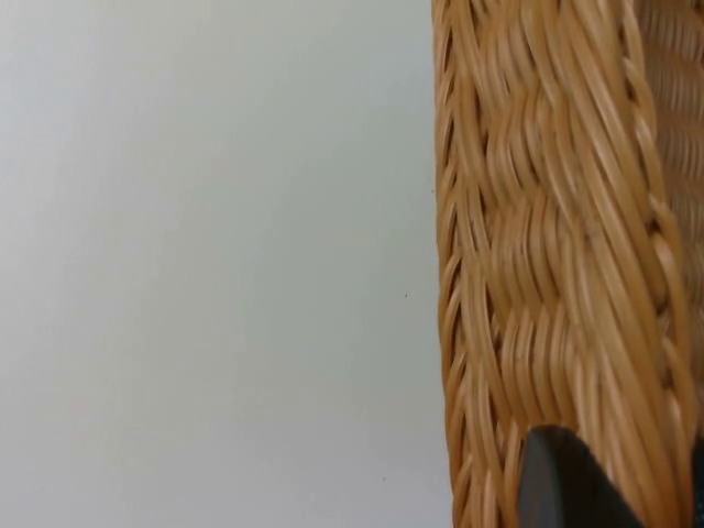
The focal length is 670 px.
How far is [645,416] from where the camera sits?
0.108 metres

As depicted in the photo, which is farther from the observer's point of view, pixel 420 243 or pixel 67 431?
pixel 420 243

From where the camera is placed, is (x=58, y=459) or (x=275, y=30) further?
(x=275, y=30)

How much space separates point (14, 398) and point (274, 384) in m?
0.097

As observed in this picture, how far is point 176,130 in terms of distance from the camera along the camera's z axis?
0.942 ft

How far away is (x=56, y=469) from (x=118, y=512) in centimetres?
2.8

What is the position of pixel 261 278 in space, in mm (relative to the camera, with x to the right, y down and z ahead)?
(-40, 1, 288)

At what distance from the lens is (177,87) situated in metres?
0.290

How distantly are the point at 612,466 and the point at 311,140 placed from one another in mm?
226

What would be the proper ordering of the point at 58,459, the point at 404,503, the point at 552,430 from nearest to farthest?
the point at 552,430 → the point at 58,459 → the point at 404,503

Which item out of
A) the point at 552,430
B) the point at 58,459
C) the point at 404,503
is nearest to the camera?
the point at 552,430

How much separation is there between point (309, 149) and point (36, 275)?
12.4 cm

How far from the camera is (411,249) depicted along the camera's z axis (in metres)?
0.312

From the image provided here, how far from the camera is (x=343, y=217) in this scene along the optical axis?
0.304 metres

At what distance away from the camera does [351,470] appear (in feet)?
0.940

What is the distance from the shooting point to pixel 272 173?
0.297m

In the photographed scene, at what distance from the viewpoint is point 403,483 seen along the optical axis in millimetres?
292

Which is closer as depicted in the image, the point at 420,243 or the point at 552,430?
the point at 552,430

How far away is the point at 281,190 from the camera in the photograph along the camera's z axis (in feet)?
0.975

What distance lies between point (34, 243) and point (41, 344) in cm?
3.9

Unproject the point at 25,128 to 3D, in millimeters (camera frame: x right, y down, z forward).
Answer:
(-130, -58, 268)

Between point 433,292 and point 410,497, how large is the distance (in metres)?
0.091

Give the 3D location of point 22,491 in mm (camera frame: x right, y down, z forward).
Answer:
(-121, 78, 247)
